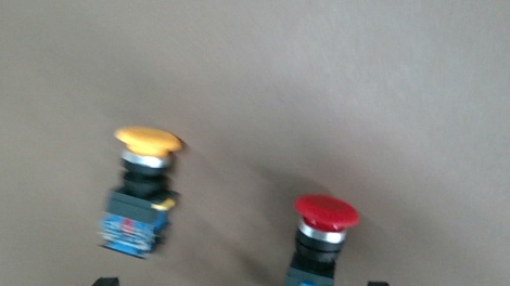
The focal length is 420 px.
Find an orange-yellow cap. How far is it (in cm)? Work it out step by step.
Position in the image: (147, 141)
Edges: (115, 137), (182, 147)
Apparent span = sqrt((182 - 115)^2 + (147 - 137)^2) = 68 px
Real span ≈ 4.2 cm
Depth = focal length * real span / apparent span = 420 * 4.2 / 68 = 25.9 cm
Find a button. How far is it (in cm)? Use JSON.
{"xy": [316, 257], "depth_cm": 25.0}
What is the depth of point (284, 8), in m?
0.271
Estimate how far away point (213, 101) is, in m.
0.284
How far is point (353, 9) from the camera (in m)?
0.264
